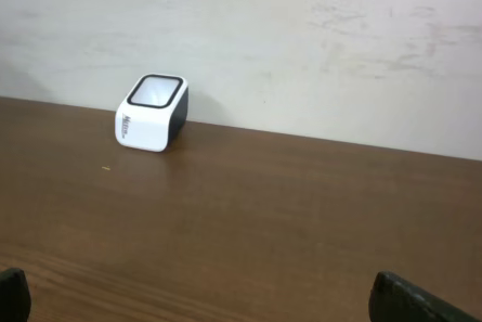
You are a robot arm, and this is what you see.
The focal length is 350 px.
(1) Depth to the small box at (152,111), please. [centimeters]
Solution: about 53.4 centimeters
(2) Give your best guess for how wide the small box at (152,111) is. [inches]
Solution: about 4.4 inches
